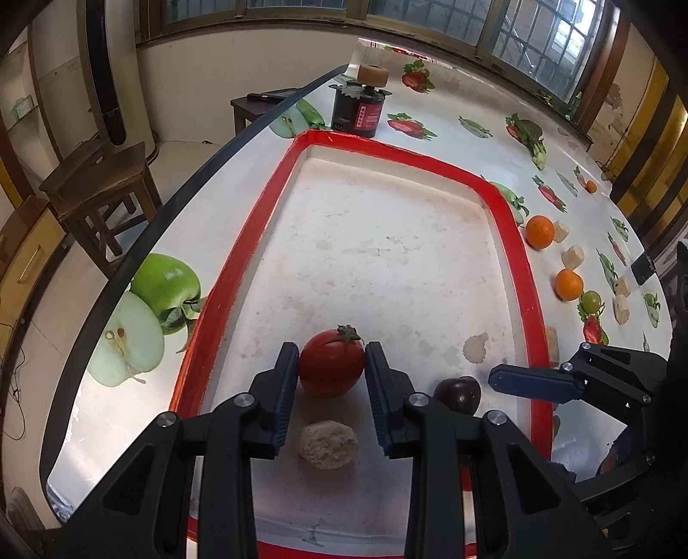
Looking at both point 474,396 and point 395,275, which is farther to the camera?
point 395,275

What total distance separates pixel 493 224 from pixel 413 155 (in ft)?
0.345

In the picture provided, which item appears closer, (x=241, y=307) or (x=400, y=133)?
(x=241, y=307)

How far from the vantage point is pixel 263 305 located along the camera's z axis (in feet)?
0.504

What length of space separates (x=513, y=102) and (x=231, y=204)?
0.662 meters

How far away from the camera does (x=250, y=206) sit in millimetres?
186

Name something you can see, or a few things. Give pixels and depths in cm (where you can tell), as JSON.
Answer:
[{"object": "green grape", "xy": [591, 300]}, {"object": "dark jar", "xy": [358, 113], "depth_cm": 25.3}, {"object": "fruit-print table", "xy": [469, 116], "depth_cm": 43.1}, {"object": "tomato", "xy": [331, 363], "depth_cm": 10.9}, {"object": "red-rimmed tray", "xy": [512, 241], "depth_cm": 19.4}]

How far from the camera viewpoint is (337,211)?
20.3cm

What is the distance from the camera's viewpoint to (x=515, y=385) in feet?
0.371

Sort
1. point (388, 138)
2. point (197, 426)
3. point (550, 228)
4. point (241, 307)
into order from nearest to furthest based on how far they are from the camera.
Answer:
point (197, 426)
point (241, 307)
point (550, 228)
point (388, 138)

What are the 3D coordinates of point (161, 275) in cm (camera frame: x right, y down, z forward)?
(-10.5, -0.4, 14.0)

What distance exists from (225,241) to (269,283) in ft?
0.144

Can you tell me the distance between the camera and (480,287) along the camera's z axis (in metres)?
0.185

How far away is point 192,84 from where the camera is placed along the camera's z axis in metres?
1.142

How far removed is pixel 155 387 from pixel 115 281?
0.250 feet

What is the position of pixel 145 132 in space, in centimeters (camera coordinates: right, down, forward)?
(-125.2, -101.0, 124.4)

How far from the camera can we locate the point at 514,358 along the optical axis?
156mm

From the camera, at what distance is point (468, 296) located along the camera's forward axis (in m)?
0.178
